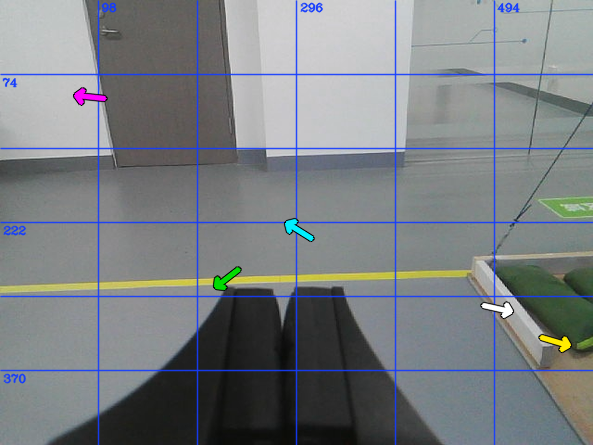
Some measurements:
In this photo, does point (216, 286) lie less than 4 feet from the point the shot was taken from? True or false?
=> false
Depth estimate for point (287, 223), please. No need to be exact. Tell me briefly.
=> 8 feet, roughly.
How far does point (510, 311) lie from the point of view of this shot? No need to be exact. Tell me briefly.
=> 5 feet.
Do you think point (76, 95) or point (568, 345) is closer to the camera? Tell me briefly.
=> Point (568, 345) is nearer the lens.
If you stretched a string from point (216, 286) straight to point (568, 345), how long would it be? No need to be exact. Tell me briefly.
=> 4 feet or so.
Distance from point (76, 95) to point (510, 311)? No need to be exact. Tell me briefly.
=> Around 10 feet, point to point.
